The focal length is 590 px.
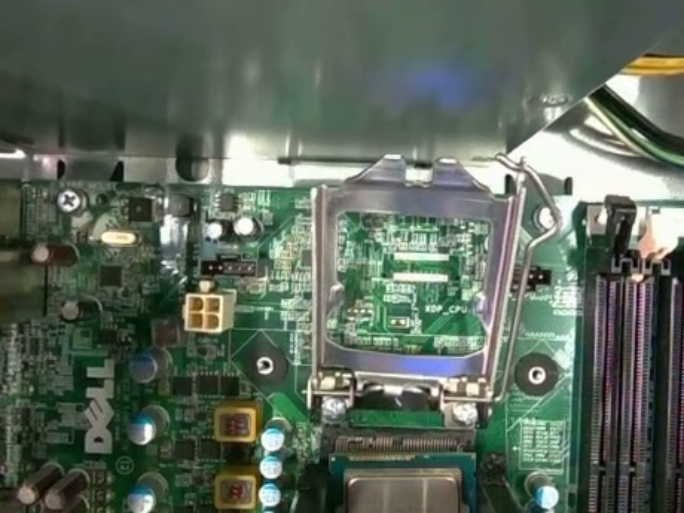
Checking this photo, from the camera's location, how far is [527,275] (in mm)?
155

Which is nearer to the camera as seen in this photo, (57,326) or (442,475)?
(442,475)

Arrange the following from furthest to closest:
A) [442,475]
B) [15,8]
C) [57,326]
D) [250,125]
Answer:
[57,326]
[442,475]
[250,125]
[15,8]

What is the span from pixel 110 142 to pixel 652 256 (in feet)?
0.465

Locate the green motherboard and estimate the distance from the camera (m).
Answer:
(118, 339), 0.167 m

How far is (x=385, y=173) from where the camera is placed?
13.2cm

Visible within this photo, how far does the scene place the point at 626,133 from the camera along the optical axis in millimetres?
151

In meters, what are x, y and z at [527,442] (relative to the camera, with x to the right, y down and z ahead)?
(0.051, 0.051, 0.161)

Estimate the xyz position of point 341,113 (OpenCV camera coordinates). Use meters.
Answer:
(0.000, -0.027, 0.113)

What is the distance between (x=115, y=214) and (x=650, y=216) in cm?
14.2

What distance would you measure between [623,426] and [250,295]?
0.107m

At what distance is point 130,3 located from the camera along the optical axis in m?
0.065

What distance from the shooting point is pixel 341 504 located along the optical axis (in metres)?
0.148

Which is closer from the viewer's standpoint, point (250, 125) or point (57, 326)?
point (250, 125)

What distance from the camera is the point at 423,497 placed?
0.147 metres

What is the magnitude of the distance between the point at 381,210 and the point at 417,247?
0.100ft

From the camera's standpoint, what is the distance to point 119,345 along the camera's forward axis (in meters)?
0.167

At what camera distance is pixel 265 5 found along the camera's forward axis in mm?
64

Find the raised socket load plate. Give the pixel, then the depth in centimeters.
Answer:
[406,281], 16.2 centimeters
